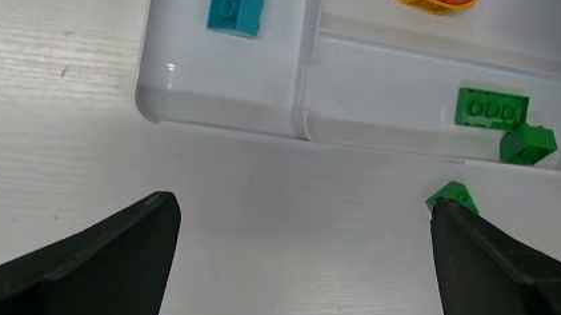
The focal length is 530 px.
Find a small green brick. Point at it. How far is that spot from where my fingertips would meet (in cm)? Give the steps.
Where the fingertips would meet: at (299, 206), depth ~ 14.9 cm
Small green brick: at (495, 110), depth ~ 44.3 cm
Forward = object depth - fingertip depth = 44.3 - 14.9 = 29.4 cm
Right of the fingertips ~ 15.3 cm
Down from the fingertips ~ -4.8 cm
Total distance = sqrt(forward**2 + right**2 + down**2) = sqrt(29.4**2 + 15.3**2 + (-4.8)**2) = 33.5 cm
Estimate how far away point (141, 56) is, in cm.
35.8
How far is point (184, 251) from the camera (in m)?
0.385
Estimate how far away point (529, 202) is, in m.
0.479
